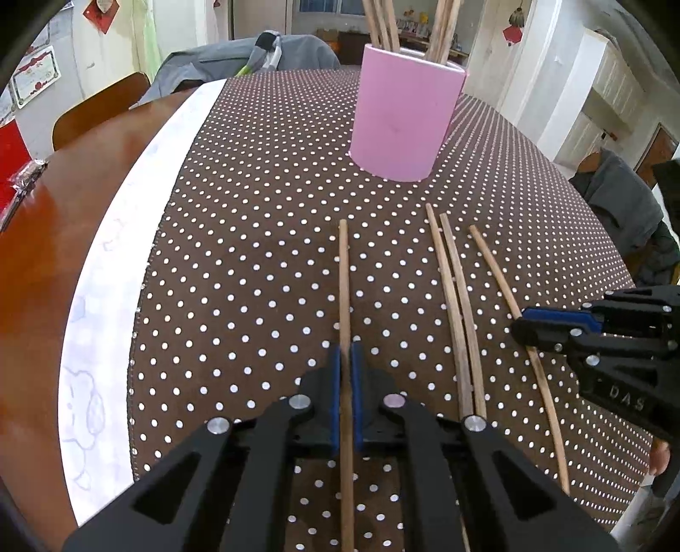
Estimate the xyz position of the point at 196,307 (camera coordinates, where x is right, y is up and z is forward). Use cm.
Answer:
(-7.9, -1.3, 12.6)

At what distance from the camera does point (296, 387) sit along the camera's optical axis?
11.2 cm

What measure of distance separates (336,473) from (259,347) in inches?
2.76

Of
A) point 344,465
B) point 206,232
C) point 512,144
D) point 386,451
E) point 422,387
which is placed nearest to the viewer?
point 386,451

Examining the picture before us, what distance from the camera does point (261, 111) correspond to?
258 mm

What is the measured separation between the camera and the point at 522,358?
129mm

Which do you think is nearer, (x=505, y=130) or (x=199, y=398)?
(x=199, y=398)

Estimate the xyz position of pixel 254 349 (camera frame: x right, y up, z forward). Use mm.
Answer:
(-43, -32, 119)

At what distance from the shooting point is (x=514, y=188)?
0.754 ft

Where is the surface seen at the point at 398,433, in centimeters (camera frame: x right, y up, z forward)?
(1.7, -4.4, 6.7)

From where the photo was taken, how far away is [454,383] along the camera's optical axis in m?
0.12

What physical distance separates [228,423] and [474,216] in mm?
211

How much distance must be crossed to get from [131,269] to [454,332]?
20.5 cm

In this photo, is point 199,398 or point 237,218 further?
point 237,218

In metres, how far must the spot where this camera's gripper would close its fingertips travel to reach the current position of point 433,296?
0.06

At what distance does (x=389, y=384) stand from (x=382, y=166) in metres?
0.17

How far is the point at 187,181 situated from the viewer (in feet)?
0.59

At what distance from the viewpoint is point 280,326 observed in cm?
12.7

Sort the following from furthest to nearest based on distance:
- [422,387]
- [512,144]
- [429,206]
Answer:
[512,144] > [429,206] > [422,387]

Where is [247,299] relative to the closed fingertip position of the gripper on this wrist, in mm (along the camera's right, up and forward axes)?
(-50, 27, 2)

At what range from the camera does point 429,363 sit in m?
0.12

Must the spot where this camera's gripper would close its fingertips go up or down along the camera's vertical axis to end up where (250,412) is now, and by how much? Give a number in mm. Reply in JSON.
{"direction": "down", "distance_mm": 24}

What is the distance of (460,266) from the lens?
0.16 m

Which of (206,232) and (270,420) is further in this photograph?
(206,232)

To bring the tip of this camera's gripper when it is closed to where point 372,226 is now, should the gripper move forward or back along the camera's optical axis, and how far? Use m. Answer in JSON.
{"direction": "forward", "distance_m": 0.038}

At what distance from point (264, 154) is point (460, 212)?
17.2 centimetres

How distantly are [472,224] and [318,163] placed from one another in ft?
0.44
